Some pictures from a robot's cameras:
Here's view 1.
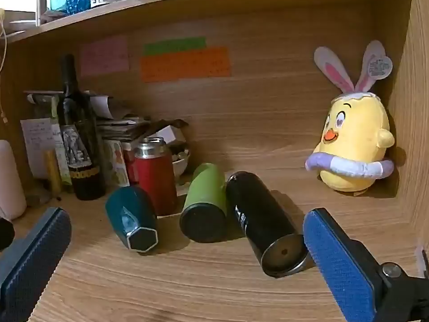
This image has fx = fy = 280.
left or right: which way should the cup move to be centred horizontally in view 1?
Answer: right
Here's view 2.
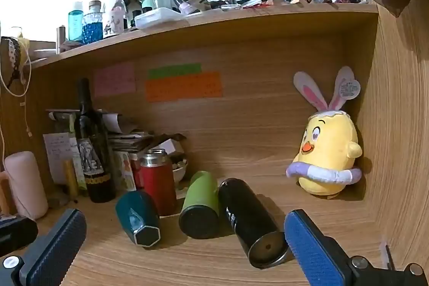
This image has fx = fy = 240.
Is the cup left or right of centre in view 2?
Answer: left
